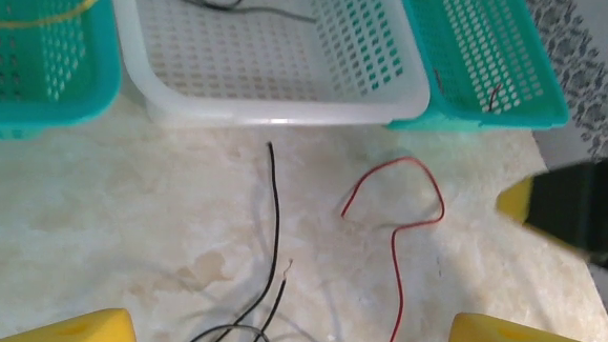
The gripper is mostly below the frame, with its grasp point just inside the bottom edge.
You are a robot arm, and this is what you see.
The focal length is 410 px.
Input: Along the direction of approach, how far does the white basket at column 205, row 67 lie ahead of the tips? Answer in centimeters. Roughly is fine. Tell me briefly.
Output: I'd say 32 centimeters.
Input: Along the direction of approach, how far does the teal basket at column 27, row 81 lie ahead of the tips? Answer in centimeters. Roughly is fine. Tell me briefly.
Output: I'd say 23 centimeters.
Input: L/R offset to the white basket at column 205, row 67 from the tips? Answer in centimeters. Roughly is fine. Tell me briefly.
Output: That's 8 centimeters left.
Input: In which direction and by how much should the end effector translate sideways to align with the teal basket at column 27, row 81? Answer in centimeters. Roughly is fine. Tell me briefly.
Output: 19 centimeters left, approximately.
